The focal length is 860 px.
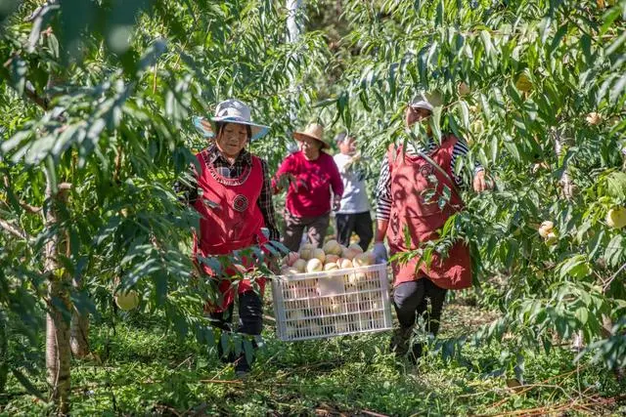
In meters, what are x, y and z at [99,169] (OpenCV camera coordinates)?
(-0.69, -0.13, 2.79)

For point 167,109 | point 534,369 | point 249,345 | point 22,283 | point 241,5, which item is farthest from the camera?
point 241,5

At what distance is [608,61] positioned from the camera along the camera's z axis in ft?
10.7

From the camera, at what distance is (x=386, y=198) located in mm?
4863

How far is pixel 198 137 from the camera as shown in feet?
16.6

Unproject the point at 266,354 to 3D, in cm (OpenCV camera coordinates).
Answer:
(-27, 83, 492)

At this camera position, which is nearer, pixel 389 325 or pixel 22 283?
pixel 22 283

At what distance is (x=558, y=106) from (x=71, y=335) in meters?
2.80

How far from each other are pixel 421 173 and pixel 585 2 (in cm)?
141

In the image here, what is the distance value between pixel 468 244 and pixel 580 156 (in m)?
0.89

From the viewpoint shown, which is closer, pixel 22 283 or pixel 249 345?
pixel 22 283

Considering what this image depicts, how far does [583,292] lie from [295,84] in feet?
10.5

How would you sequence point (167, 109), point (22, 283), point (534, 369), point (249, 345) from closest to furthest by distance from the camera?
point (167, 109) < point (22, 283) < point (249, 345) < point (534, 369)

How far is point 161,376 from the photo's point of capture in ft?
12.6

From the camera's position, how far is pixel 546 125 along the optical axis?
3572 millimetres

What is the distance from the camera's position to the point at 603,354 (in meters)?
2.92

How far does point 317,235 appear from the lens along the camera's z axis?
7.83m

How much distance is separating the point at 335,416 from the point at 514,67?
164cm

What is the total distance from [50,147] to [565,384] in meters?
2.79

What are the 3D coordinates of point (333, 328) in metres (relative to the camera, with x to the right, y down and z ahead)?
(0.11, 0.64, 4.57)

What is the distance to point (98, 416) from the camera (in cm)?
338

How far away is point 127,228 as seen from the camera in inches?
113

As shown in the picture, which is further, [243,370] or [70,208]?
[243,370]
